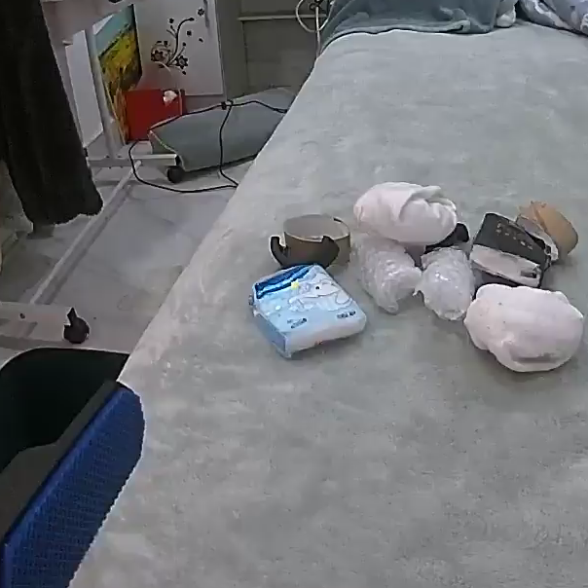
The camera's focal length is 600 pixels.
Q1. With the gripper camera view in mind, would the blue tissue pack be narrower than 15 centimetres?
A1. yes

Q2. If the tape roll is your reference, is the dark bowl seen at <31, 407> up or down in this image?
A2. down

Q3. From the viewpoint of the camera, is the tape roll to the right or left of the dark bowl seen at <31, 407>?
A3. right

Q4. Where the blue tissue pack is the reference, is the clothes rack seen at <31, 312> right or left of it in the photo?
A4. left

